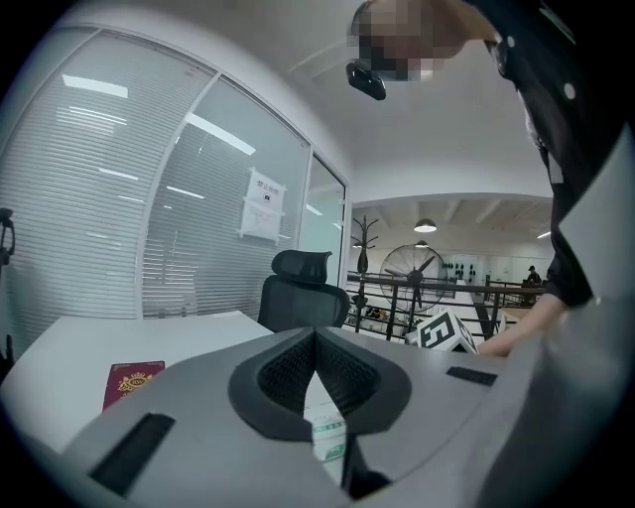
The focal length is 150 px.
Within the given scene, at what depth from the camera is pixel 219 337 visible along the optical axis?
0.510 m

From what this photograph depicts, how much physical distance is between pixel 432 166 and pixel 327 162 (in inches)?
57.09

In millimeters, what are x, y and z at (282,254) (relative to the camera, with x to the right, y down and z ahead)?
(-168, -3, 770)

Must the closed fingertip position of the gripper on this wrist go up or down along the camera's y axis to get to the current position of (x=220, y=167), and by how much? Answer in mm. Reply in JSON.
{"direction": "up", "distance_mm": 578}

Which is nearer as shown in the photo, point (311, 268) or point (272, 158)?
point (311, 268)

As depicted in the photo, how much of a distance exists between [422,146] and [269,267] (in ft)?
8.605

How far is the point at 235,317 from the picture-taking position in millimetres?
752

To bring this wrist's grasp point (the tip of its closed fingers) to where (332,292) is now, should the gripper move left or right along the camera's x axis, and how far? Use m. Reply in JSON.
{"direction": "right", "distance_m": 0.066}

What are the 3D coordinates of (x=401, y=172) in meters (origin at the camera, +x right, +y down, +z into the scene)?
(1.245, -1.192, 1.816)

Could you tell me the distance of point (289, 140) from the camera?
1.141m

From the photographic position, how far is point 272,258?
1.094 meters

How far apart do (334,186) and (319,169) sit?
37.4cm

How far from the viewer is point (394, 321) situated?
5.904 ft

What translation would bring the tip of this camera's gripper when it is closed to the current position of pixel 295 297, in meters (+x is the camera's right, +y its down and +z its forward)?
(-0.098, 0.144, 0.573)

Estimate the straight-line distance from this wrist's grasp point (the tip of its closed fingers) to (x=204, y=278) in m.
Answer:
0.868

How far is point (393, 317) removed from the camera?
5.806 ft

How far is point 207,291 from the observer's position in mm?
730

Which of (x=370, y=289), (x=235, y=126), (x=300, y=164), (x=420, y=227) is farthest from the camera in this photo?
(x=420, y=227)

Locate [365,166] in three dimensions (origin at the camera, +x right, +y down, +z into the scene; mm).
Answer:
(826, -1439, 2148)

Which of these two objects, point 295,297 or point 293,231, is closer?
point 295,297

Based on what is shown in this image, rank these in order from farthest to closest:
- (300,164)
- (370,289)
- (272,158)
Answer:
(370,289) > (300,164) > (272,158)

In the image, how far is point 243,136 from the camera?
80.8cm

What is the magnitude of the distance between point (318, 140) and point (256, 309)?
6.029ft

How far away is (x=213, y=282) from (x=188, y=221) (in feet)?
1.186

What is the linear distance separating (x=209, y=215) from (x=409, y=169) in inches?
94.64

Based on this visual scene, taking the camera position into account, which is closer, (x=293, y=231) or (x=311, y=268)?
(x=311, y=268)

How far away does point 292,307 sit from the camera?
26.36 inches
